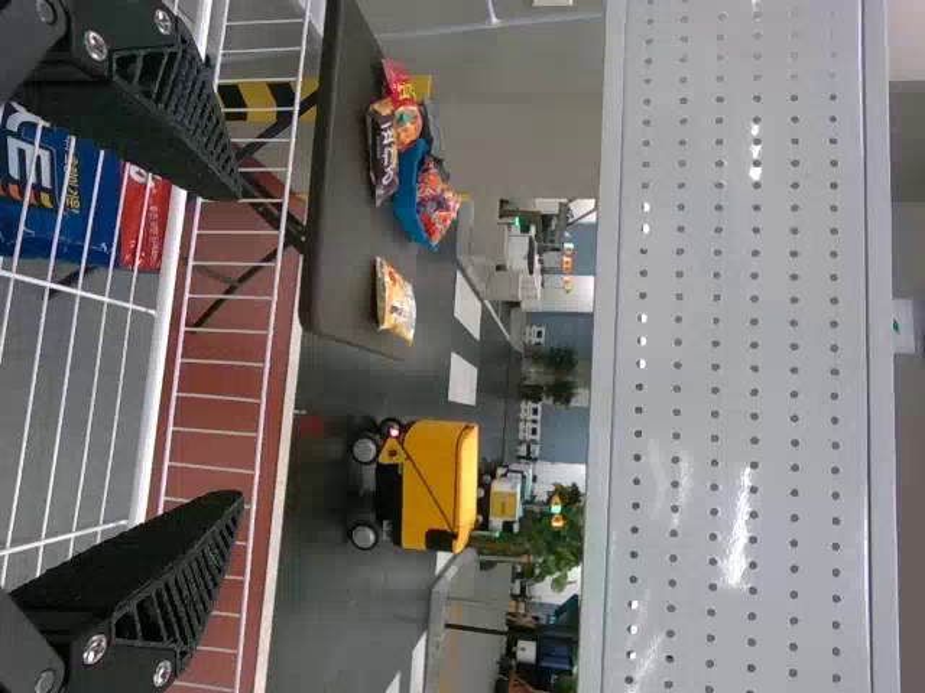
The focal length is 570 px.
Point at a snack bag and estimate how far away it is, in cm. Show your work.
Location: (380, 116)
Endpoints: (379, 102), (386, 198)
Apparent size = sqrt((386 - 379)^2 + (198 - 102)^2) = 96 px
True size ≈ 23.5 cm
Depth = focal length * true size / apparent size = 570 * 23.5 / 96 = 139.5 cm
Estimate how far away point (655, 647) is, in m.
0.361
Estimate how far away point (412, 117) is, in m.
1.493
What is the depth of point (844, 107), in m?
0.383
